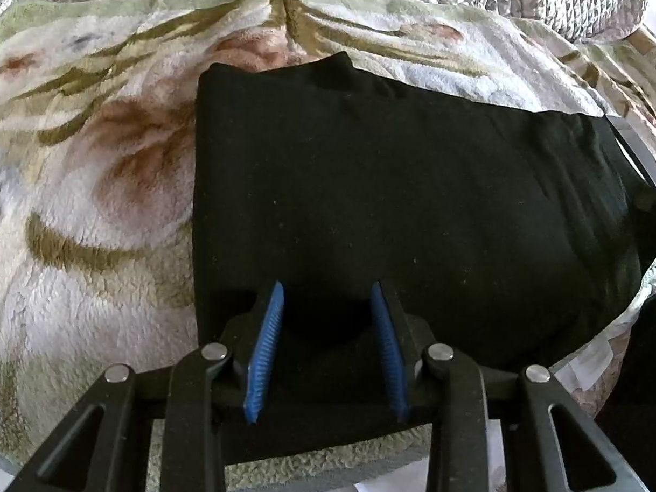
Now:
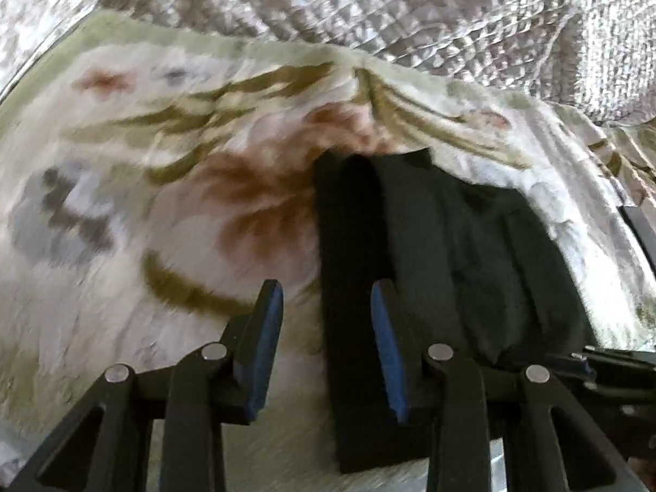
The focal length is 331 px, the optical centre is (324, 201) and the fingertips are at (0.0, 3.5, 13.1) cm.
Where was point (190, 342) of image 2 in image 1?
[57, 300]
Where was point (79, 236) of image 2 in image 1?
out of view
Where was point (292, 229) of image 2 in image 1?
[171, 162]
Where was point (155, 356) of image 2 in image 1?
[26, 318]
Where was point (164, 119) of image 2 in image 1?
[63, 83]
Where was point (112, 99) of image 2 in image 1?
[20, 77]
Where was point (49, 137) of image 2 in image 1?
out of view
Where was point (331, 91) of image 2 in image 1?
[239, 20]
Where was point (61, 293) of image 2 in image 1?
out of view
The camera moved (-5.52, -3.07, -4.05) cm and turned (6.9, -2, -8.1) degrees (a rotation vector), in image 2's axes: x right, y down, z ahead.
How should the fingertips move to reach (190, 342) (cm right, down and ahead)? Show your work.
Match in image 1: (57, 300)
Lens distortion: too large to triangulate
Depth: about 14.9 cm
Right of the camera: about -6.9 cm
Down from the camera: about 7.3 cm
Offset = (right, down, depth) - fingertips = (-6.9, 7.3, 14.9) - (0.0, 3.5, 13.1) = (-6.9, 3.8, 1.8) cm
Between the fingers? no
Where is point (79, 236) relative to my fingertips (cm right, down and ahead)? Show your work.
Match in image 1: out of view, so can't triangulate
Depth: about 16.1 cm
Right of the camera: about -14.9 cm
Down from the camera: about 2.1 cm
Offset = (right, down, depth) - fingertips = (-14.9, 2.1, 16.1) - (0.0, 3.5, 13.1) = (-14.9, -1.4, 3.0) cm
Between the fingers? no
